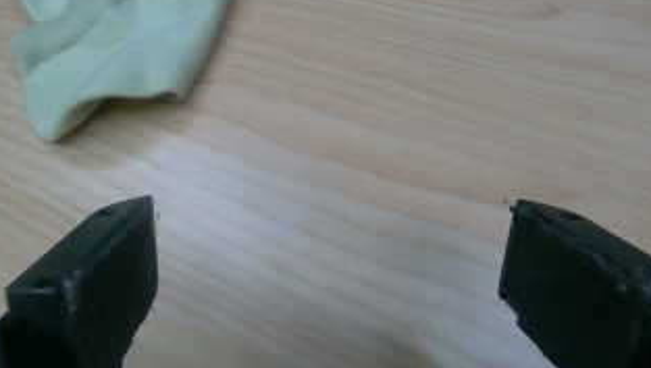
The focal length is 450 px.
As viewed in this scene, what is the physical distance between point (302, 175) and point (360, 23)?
8.5 cm

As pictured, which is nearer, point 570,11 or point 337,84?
point 337,84

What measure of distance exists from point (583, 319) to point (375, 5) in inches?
6.73

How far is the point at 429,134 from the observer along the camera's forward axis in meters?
0.170

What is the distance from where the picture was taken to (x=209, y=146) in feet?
0.528

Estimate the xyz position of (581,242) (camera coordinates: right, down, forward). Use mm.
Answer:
(42, 10, 77)

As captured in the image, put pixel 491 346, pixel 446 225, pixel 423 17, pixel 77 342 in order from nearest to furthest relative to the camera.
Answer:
pixel 77 342 → pixel 491 346 → pixel 446 225 → pixel 423 17

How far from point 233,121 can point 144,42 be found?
51 millimetres

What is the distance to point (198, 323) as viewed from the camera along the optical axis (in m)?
0.125

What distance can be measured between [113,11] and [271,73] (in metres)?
0.080

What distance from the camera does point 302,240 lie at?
0.142 m

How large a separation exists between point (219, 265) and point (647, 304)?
0.342 ft

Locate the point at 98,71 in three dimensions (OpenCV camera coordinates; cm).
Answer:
(-8.6, -4.3, 16.6)

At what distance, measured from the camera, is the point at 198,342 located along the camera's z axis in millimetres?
122

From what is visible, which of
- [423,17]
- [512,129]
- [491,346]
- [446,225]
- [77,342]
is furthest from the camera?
[423,17]

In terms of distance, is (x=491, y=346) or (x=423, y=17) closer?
(x=491, y=346)

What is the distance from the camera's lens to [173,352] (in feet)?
0.394

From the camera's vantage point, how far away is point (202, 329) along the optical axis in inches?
4.89

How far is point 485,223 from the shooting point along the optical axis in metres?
0.150

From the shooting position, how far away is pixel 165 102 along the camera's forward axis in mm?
172

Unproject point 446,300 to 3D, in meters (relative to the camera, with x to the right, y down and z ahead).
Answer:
(0.035, 0.034, 0.134)

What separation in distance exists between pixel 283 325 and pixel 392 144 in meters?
0.076

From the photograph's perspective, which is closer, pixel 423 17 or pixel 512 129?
pixel 512 129
